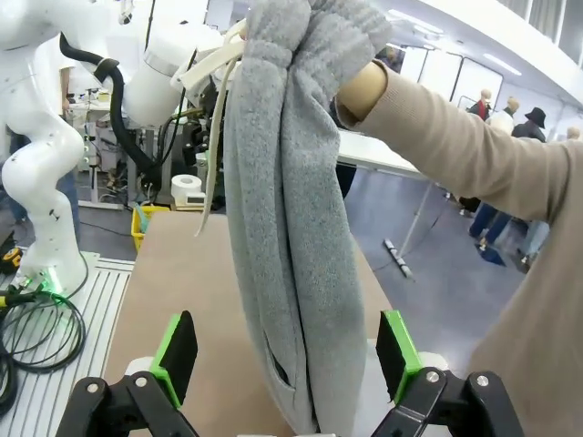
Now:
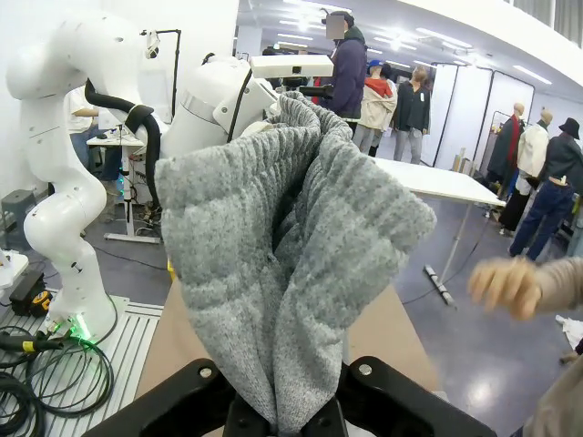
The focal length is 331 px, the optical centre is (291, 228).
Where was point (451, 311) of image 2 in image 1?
[410, 284]
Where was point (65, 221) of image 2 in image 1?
[44, 168]
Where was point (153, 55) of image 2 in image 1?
[126, 21]
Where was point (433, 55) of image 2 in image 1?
[403, 38]
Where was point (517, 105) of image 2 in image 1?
[485, 91]
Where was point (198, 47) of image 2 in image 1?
[171, 15]
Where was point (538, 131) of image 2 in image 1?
[504, 117]
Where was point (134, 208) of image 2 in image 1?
[98, 175]
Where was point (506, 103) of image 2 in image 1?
[473, 89]
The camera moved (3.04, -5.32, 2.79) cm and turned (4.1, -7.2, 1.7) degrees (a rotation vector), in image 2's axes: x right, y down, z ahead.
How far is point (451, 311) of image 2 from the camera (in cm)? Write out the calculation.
Match in image 1: (410, 284)
Lens distortion: too large to triangulate
Depth by eye ≈ 212.4 cm
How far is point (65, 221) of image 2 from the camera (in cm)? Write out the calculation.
Match in image 1: (44, 168)
Lens distortion: too large to triangulate
Depth by eye ≈ 56.6 cm
